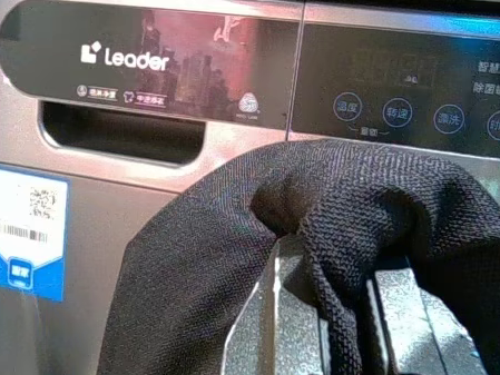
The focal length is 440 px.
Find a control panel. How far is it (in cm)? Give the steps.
Pixel: (462, 94)
Edges: (465, 152), (478, 38)
Apparent size = √((478 - 465)² + (152 - 38)²) = 115 px
Physical size ≈ 5.3 cm
Distance = focal length · physical size / apparent size = 440 · 5.3 / 115 = 20.3 cm
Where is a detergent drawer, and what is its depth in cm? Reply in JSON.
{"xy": [123, 131], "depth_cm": 26.0}
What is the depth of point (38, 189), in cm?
25.7
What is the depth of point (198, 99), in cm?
23.7
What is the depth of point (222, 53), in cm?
23.1
